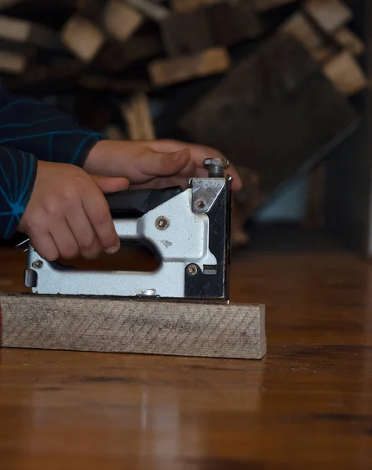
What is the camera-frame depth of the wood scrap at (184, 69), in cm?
303.3
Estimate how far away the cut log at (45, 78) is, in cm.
313.7
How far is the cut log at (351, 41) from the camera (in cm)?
318.0
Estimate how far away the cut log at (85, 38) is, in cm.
293.9
